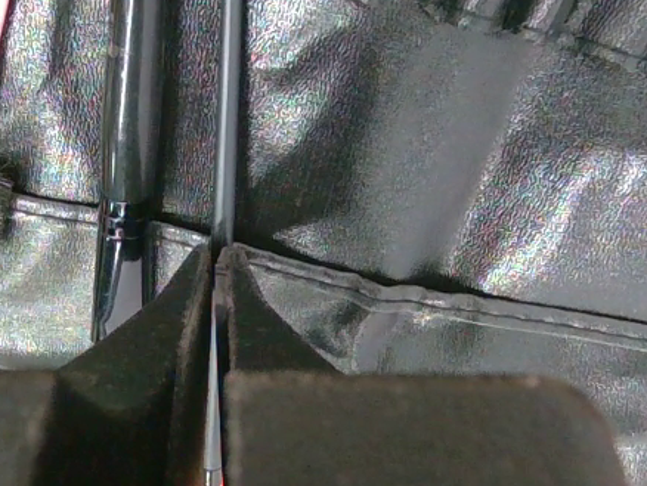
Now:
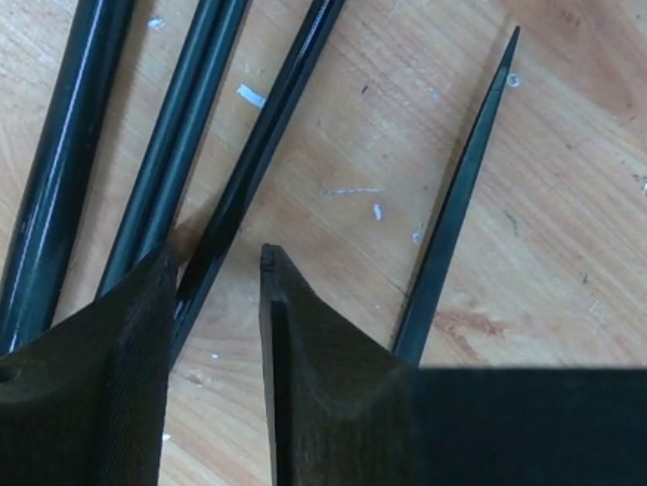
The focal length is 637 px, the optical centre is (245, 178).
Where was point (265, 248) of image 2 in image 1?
on the gripper
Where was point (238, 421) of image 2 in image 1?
out of view
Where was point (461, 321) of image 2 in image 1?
out of view
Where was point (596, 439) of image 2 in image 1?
on the gripper
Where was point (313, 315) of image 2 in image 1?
on the gripper
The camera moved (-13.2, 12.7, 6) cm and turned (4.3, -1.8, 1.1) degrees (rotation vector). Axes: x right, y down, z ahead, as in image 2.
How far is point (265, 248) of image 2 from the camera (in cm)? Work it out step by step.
In image 1: it moves with the camera, so can't triangulate
Estimated depth ~ 13.9 cm
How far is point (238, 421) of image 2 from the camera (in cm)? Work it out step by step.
In image 1: out of view, so can't triangulate
Estimated depth ~ 17.0 cm
